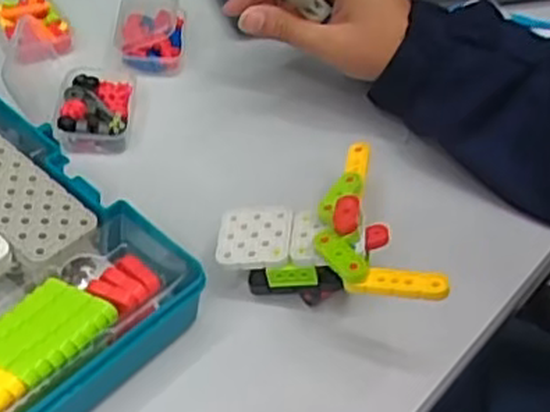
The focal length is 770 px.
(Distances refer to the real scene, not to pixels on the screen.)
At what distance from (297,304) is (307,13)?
0.584ft

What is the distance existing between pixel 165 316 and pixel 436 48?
0.232 meters

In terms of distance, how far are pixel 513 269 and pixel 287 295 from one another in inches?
5.27

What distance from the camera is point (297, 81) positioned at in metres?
0.536

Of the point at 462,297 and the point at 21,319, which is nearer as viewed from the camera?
the point at 21,319

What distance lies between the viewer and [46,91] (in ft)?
1.660

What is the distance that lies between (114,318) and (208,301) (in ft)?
0.217

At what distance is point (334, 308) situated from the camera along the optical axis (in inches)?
15.90

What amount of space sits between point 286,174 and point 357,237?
4.29 inches

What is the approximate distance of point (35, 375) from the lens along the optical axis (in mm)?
318

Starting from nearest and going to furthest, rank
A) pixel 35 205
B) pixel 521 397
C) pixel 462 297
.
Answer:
pixel 35 205 → pixel 462 297 → pixel 521 397

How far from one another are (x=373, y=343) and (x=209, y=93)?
0.211m

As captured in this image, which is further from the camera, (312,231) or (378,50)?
(378,50)

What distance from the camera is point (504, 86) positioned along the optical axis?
46.0 cm

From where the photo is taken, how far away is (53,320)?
337mm

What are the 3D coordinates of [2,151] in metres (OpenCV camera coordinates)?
(-0.136, -0.028, 0.390)

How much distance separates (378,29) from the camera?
0.460 m

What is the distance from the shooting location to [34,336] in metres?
0.330

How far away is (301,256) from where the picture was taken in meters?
0.383

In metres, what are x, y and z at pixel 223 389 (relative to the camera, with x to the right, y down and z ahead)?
(-0.025, 0.088, 0.374)

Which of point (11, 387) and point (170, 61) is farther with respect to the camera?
point (170, 61)

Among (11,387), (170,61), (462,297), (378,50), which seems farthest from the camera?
(170,61)

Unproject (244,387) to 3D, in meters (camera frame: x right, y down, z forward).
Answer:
(-0.015, 0.088, 0.376)
